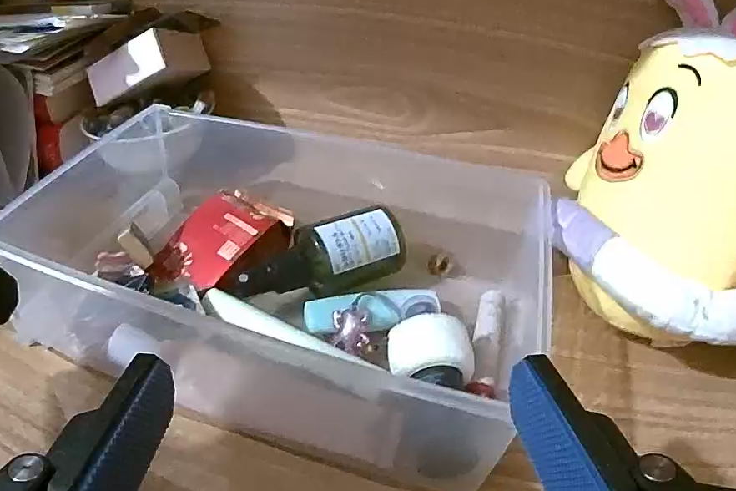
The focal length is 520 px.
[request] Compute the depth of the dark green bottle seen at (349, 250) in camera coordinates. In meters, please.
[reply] The camera is 0.274 meters from the dark green bottle seen at (349, 250).
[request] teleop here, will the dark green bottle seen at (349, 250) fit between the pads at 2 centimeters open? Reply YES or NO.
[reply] NO
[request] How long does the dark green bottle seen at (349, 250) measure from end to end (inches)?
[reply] I'd guess 3.9 inches.
